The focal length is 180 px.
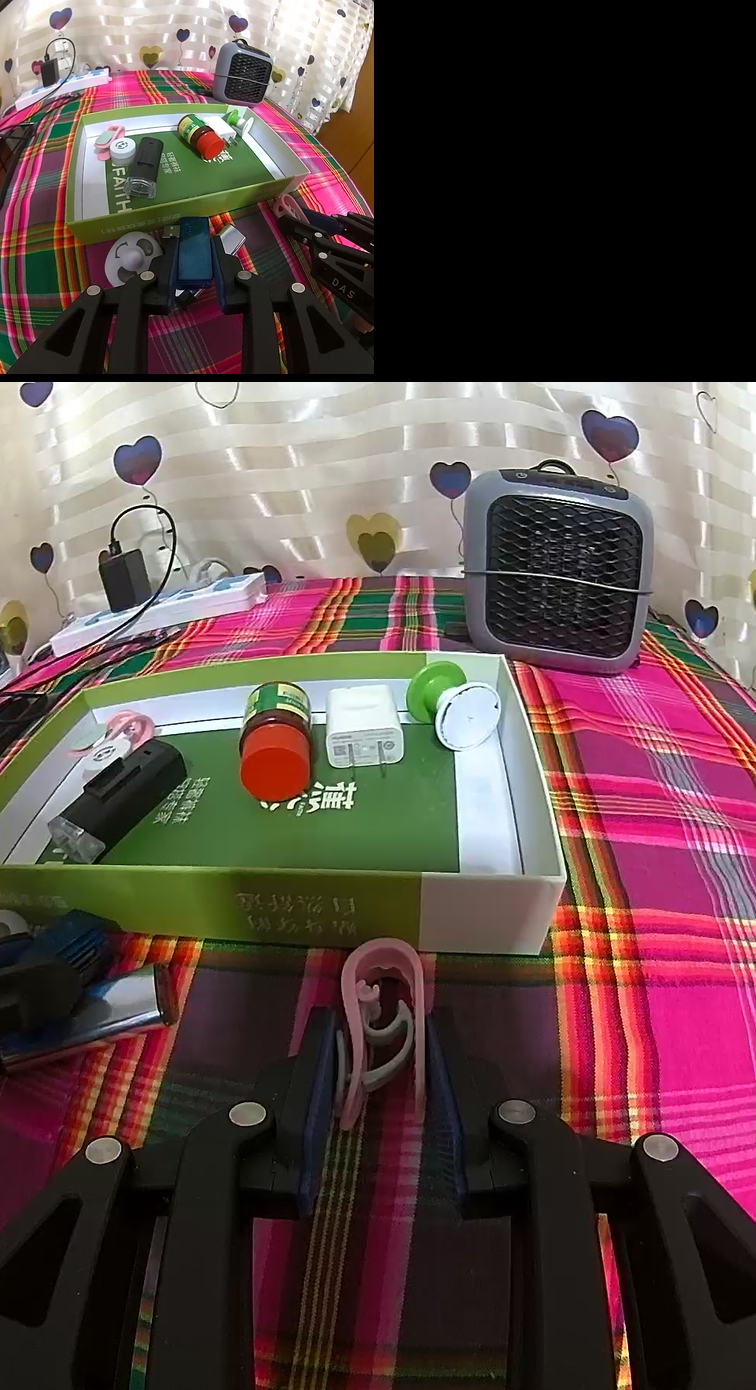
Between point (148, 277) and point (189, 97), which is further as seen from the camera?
point (189, 97)

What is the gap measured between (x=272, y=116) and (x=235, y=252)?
0.34 meters

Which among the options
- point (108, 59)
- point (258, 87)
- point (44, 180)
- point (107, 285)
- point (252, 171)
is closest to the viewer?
point (107, 285)

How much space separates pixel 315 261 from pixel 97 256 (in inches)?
6.22

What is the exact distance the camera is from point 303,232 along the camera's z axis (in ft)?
0.41

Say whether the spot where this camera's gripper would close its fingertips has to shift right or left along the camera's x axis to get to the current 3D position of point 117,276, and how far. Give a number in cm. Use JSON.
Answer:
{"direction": "left", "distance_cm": 4.9}

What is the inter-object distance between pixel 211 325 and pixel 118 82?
0.46m

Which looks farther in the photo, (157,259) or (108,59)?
(108,59)

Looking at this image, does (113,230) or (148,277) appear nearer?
(148,277)

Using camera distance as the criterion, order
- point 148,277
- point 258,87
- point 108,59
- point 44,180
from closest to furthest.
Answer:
point 148,277 → point 44,180 → point 258,87 → point 108,59

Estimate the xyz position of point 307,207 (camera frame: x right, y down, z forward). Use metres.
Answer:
(0.150, 0.023, 0.182)

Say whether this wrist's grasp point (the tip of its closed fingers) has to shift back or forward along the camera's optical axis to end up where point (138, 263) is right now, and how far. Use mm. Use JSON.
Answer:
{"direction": "back", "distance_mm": 26}

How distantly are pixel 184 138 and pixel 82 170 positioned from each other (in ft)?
0.40

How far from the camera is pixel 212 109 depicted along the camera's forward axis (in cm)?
23.3

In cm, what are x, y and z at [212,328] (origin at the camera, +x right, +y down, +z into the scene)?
(1.7, 9.9, 9.5)

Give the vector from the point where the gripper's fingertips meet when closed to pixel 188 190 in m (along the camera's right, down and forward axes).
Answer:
(-0.003, -0.037, 0.039)

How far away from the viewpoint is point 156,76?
15.59 inches

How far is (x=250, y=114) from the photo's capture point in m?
0.24

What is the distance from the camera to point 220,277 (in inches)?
3.01

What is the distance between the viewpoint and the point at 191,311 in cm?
10.2

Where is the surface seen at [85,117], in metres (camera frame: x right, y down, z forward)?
(-0.121, -0.083, 0.175)

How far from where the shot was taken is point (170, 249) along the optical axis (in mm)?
99

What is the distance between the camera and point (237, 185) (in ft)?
0.60

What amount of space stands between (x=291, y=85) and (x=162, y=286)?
2.682ft

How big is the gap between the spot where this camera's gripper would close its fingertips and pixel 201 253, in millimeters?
24

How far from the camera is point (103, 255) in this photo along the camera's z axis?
0.12 metres

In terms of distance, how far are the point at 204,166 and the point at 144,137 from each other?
71 millimetres
